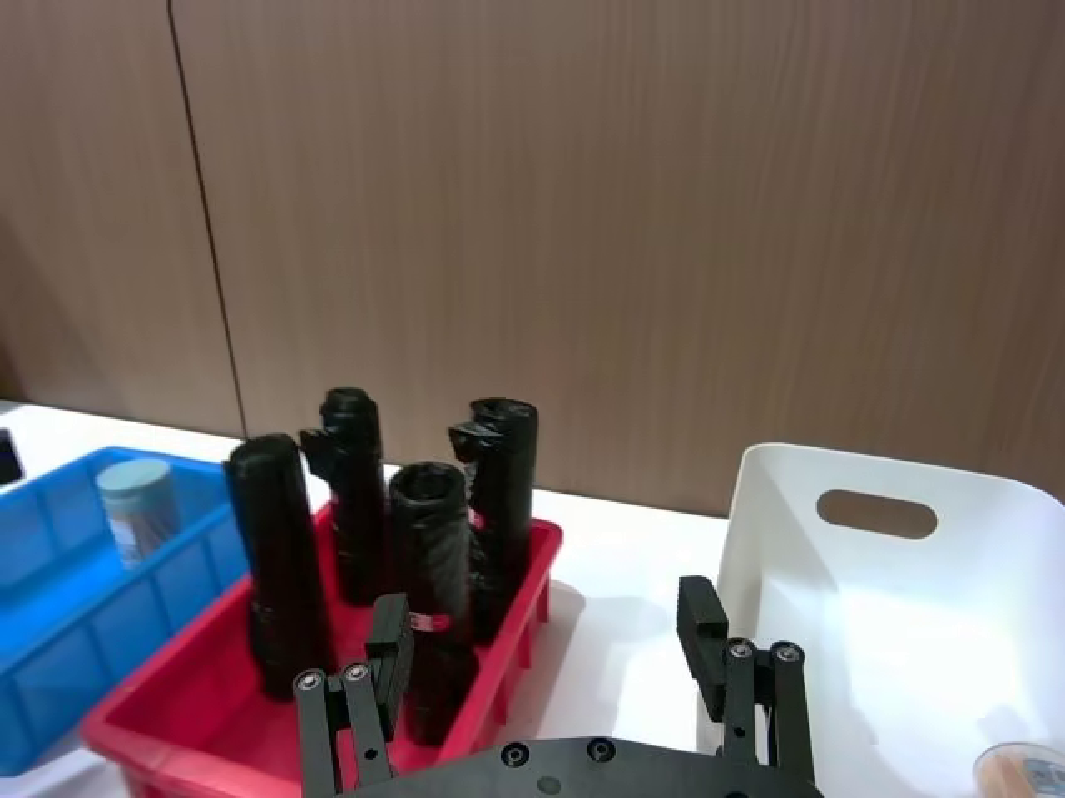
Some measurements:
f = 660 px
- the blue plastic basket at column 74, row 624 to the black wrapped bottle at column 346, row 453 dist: 17.9 cm
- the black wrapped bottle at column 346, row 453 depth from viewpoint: 43.6 cm
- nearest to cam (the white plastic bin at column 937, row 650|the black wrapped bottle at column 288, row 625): the black wrapped bottle
